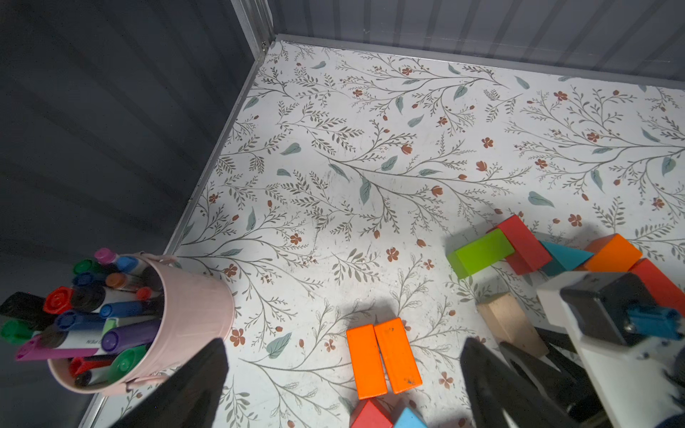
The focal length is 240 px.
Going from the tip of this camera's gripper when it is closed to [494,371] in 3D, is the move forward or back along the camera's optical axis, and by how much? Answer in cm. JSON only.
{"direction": "back", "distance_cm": 2.0}

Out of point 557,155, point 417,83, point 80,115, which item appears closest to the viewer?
point 80,115

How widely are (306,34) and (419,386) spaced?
0.577 metres

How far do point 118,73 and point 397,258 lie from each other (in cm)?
37.3

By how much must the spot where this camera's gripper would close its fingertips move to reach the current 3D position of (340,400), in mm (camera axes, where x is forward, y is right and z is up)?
(159, -2, -135)

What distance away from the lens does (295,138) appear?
37.4cm

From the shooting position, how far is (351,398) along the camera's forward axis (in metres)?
0.254

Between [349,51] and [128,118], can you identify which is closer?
[128,118]

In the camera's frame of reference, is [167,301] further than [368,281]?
No

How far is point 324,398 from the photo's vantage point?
256 millimetres

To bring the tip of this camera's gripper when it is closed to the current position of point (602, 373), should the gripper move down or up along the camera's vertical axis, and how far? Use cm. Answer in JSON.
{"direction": "down", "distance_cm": 3.6}

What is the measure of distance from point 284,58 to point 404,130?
0.259 metres

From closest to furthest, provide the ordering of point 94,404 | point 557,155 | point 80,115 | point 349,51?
point 80,115, point 94,404, point 557,155, point 349,51

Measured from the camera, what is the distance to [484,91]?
0.382 m

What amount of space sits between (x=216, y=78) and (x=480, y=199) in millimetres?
445

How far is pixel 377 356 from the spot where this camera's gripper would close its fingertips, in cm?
17.1

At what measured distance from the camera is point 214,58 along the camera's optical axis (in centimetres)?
39.2

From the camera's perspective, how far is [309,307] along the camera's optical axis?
288 mm

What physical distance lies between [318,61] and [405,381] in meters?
0.464

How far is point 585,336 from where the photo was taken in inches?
5.84

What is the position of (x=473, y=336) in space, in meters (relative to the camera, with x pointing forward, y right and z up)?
(0.267, 0.146, -0.128)

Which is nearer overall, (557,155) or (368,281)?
(368,281)

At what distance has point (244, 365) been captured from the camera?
0.270 meters

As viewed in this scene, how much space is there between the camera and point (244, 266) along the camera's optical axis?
309mm

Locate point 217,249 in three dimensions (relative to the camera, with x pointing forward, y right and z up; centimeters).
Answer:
(32.0, -16.6, -4.4)

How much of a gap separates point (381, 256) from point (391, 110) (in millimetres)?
222

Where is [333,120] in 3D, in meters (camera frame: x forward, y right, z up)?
(0.382, -0.014, 0.139)
